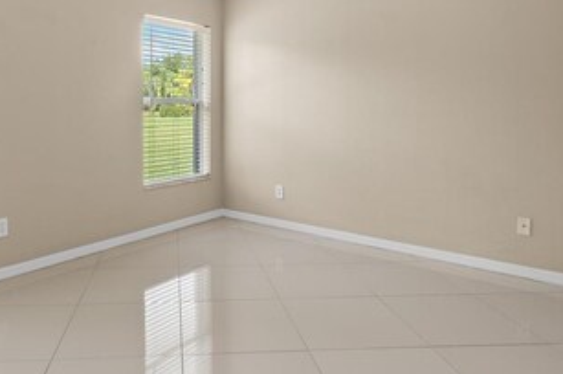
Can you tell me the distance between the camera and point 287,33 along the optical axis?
177 inches

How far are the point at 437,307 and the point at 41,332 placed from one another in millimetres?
2275

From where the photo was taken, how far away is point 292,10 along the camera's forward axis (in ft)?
14.6

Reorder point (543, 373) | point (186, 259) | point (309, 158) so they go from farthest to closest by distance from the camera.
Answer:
point (309, 158)
point (186, 259)
point (543, 373)

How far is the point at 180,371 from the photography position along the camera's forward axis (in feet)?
7.55

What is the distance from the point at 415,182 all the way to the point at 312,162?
2.96ft

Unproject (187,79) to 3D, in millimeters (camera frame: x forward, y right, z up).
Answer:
(4666, -956, 1083)

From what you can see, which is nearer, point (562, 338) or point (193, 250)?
point (562, 338)

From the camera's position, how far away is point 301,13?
4.39 meters

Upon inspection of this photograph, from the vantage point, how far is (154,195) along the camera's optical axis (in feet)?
14.3

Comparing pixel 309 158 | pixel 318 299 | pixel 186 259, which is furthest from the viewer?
pixel 309 158

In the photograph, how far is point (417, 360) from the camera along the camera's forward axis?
258cm

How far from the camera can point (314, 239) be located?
15.0ft

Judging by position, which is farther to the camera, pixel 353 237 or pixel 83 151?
pixel 353 237

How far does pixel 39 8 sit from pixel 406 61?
2.88m

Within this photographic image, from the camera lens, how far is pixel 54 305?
9.44 feet

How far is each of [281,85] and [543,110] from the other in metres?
2.08

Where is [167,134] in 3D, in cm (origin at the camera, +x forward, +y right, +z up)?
(449, -111, 51)

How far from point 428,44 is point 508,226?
4.70 feet

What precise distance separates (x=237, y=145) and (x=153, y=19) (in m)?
1.56

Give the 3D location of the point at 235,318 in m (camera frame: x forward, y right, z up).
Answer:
(2.90, -0.29, -0.72)

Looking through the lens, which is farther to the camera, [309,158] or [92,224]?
[309,158]

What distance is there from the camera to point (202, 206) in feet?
16.3
